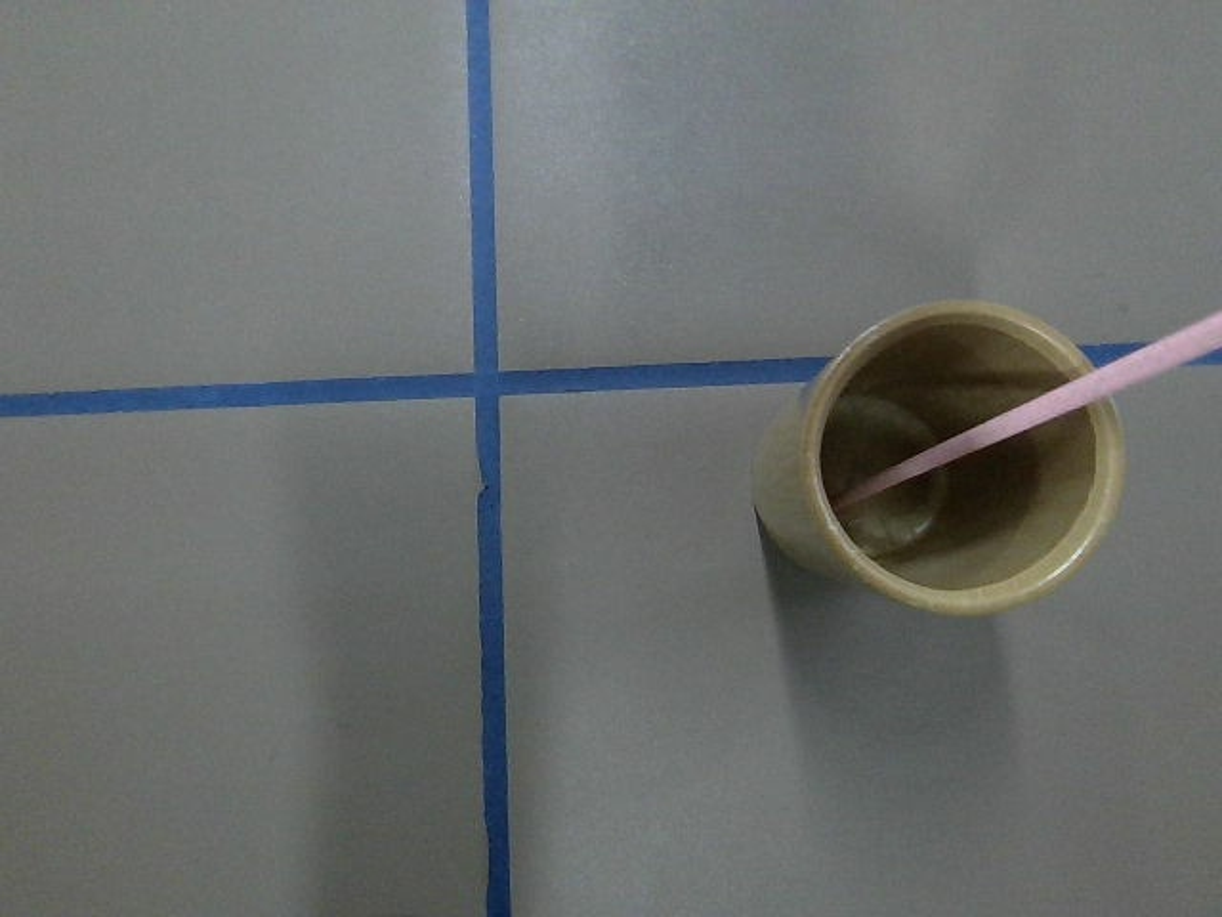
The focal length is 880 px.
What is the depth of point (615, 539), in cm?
36.3
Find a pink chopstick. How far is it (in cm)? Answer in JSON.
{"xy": [1180, 352], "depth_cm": 20.3}
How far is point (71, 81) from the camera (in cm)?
38.8
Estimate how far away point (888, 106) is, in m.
0.369
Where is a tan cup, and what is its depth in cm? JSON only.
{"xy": [986, 533], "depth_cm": 29.2}
